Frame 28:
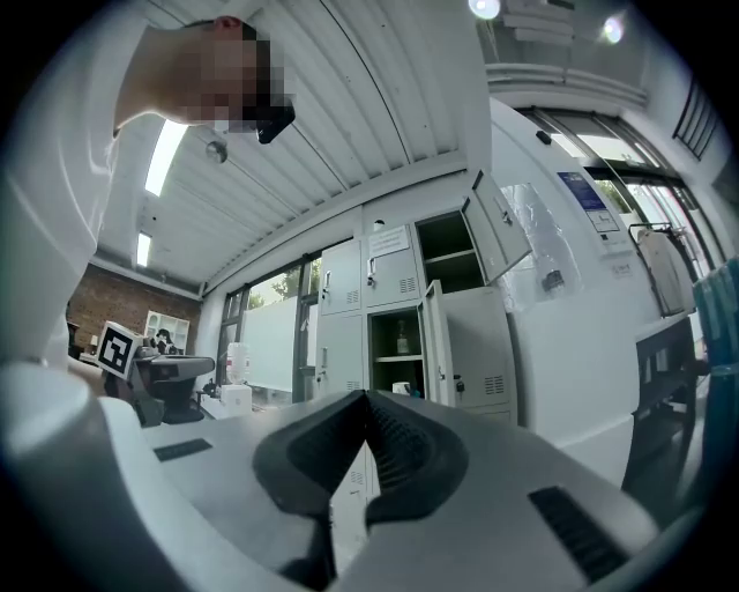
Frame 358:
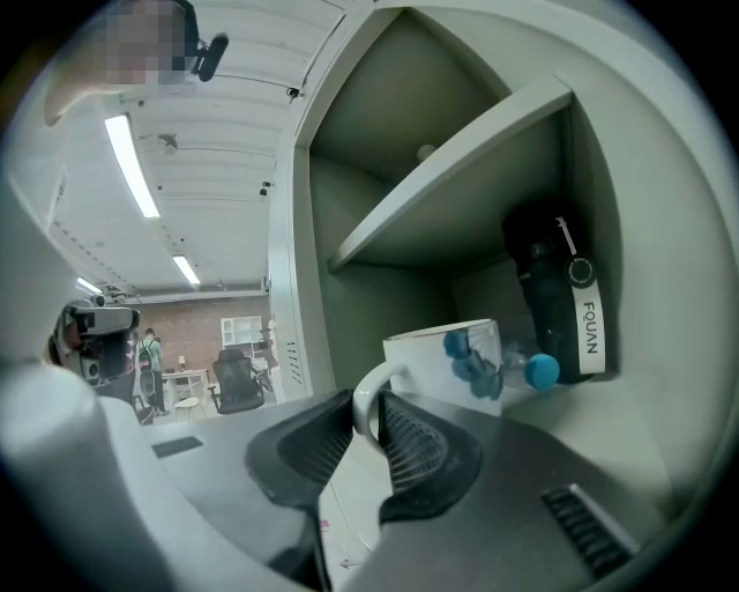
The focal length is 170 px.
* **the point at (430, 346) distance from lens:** 0.1 m
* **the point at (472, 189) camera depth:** 0.1 m
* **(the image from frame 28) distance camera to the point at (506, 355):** 0.5 m
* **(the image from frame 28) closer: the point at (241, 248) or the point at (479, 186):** the point at (479, 186)
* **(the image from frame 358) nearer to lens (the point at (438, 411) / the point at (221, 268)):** the point at (438, 411)
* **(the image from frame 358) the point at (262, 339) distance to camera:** 4.0 m
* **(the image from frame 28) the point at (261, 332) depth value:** 2.4 m
